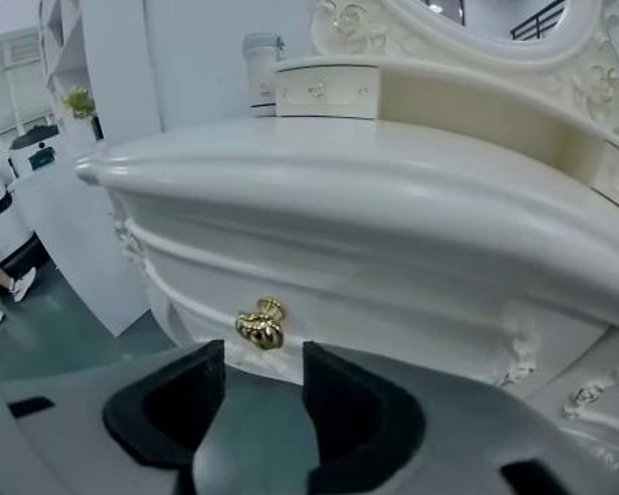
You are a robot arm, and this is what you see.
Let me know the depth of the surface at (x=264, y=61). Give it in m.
Approximately 0.318 metres.
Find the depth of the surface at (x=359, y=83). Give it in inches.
The surface at (x=359, y=83) sits about 10.1 inches away.
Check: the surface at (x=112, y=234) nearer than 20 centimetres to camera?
no
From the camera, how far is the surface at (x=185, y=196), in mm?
I'd estimate 69 millimetres.
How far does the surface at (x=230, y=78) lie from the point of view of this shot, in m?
Depth: 0.442 metres.
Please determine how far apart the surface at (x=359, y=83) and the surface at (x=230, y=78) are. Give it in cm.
Approximately 41.8 centimetres.
